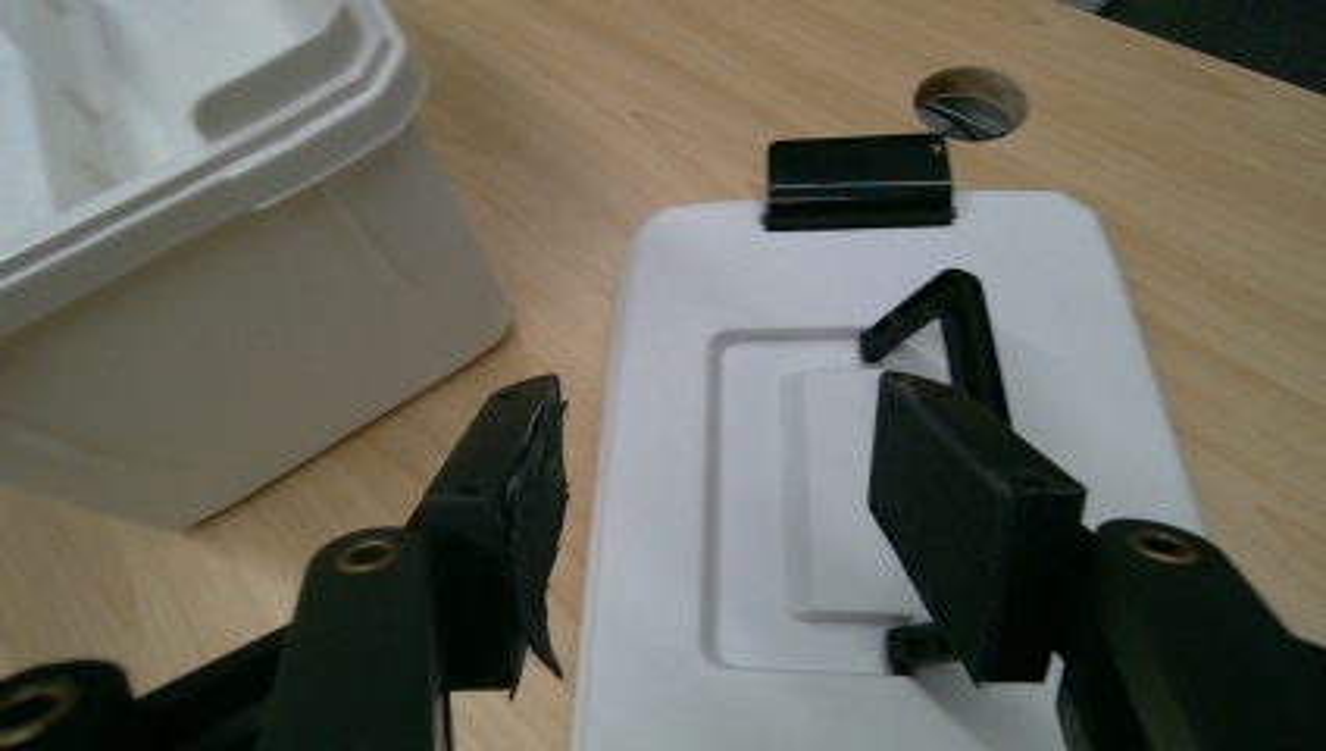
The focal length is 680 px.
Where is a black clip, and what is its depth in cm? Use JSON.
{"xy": [858, 176], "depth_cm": 24.5}
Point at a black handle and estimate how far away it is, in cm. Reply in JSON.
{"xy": [946, 330], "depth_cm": 19.0}
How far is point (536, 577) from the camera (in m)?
0.08
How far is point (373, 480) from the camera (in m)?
0.26
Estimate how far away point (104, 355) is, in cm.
17.8
